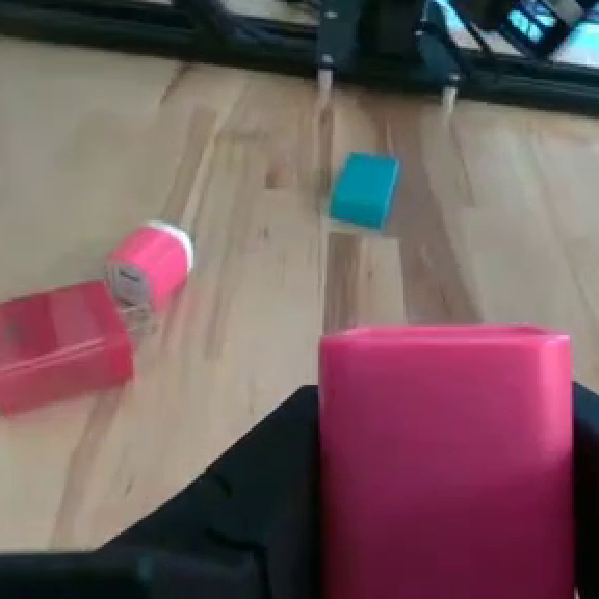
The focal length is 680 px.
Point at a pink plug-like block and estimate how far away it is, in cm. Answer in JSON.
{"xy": [446, 398], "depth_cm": 7.9}
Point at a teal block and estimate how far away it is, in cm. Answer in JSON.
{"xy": [367, 181], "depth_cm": 44.0}
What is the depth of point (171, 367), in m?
0.314
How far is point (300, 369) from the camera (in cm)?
32.7
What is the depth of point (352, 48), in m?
0.574
